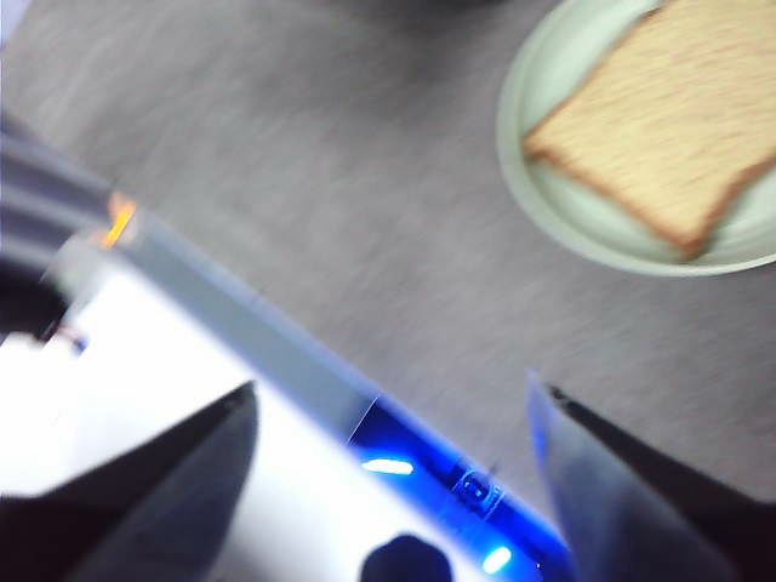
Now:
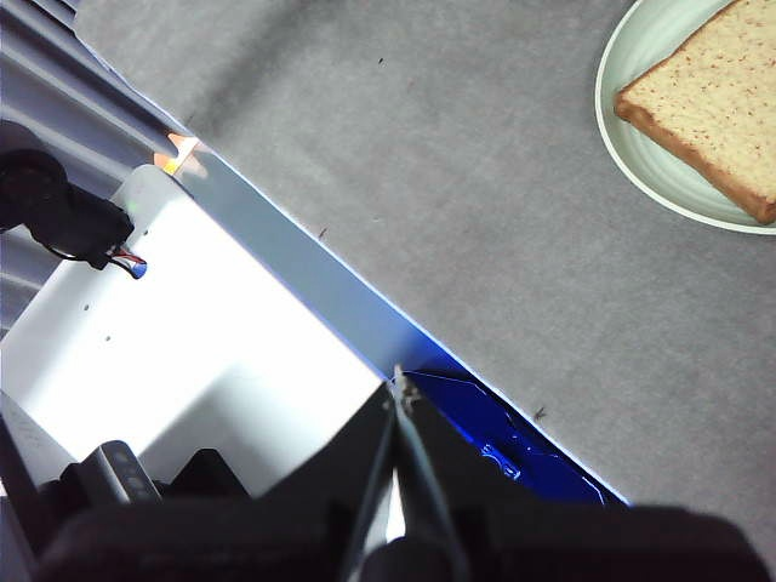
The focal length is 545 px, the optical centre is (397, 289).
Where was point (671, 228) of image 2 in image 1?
[595, 267]
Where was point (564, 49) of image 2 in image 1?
[473, 88]
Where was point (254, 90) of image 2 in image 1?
[171, 151]
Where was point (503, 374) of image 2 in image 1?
[452, 430]
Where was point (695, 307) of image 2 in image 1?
[627, 346]
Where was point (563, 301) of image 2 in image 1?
[501, 350]
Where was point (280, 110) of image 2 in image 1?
[201, 171]
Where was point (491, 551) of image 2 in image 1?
on the gripper
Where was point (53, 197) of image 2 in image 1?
out of view
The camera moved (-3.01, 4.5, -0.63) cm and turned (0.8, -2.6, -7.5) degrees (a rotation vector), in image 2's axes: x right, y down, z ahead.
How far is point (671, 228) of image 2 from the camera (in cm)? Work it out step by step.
In image 1: (595, 267)
Lens distortion: small
With the camera's turn undone = (595, 267) rotated by (-0.8, 2.6, 7.5) degrees = (624, 302)
Disparity in y = 302 - 228 = 74 px
Pixels from centre = 302 - 289 = 13 px
Depth = (focal length × move down - pixels from centre × move ahead) / disparity = (545 × 4.5 - 13 × (-0.63)) / 74 = (2452.5 - (-8.19)) / 74 = 2460.69 / 74 = 33.3 cm
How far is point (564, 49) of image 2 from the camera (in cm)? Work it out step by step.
In image 1: (473, 88)
Lens distortion: small
With the camera's turn undone = (473, 88) rotated by (-0.8, 2.6, 7.5) degrees = (523, 108)
Disparity in y = 108 - 49 = 59 px
Pixels from centre = 108 - 289 = -181 px
Depth = (focal length × move down - pixels from centre × move ahead) / disparity = (545 × 4.5 - (-181) × (-0.63)) / 59 = (2452.5 - 114.03) / 59 = 2338.47 / 59 = 39.6 cm
